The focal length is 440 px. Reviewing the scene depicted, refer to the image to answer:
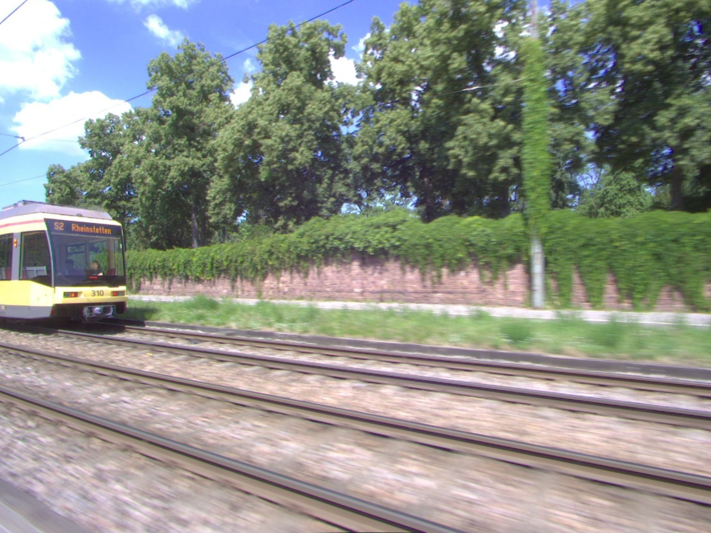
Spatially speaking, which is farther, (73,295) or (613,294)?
(613,294)

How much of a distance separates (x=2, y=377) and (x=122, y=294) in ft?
17.0

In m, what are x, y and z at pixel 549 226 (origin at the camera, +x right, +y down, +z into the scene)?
(5.99, -1.19, 13.29)

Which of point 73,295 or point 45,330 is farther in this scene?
point 45,330

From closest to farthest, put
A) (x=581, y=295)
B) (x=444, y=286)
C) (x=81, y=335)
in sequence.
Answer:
(x=81, y=335) < (x=581, y=295) < (x=444, y=286)

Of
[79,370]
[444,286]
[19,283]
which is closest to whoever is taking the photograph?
[79,370]

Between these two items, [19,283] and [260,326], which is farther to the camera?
[19,283]

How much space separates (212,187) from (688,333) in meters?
30.0

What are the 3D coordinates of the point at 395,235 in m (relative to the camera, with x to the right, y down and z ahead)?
(1.57, -1.18, 17.01)

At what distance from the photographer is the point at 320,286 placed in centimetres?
1988

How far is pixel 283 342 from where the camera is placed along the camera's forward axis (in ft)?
30.2

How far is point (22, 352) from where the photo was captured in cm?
906

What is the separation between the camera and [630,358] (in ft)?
21.4

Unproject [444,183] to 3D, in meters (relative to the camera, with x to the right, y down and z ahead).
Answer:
(5.42, -4.85, 26.47)

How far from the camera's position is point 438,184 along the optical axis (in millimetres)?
26514

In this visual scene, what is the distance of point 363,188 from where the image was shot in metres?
25.1

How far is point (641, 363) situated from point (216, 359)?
694 cm

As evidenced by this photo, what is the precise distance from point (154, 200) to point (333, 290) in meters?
19.5

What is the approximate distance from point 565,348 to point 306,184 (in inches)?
724

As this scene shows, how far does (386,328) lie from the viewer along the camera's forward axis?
933cm

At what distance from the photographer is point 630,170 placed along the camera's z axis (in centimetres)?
1982

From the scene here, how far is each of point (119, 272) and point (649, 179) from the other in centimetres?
2442

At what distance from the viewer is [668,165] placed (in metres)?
19.9
